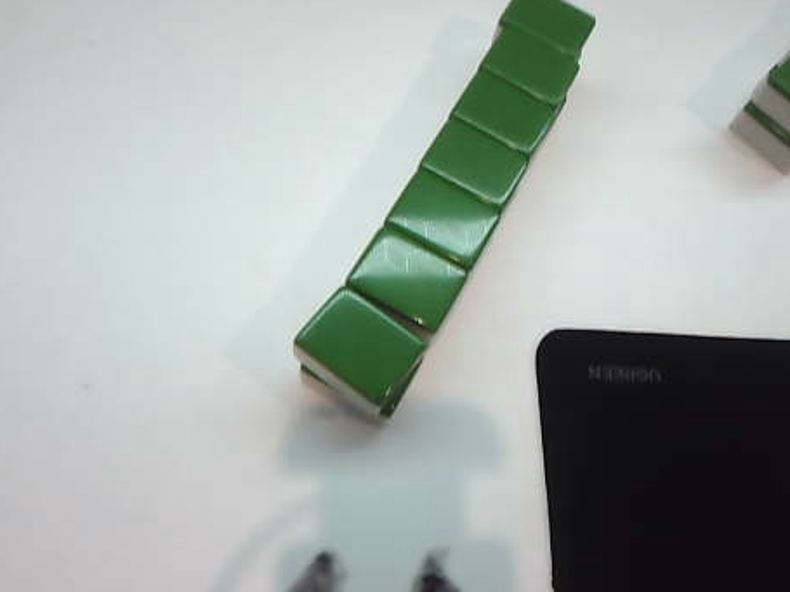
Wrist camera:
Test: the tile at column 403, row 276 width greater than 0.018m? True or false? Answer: True
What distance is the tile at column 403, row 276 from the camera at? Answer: In this image, the depth of the tile at column 403, row 276 is roughly 329mm.
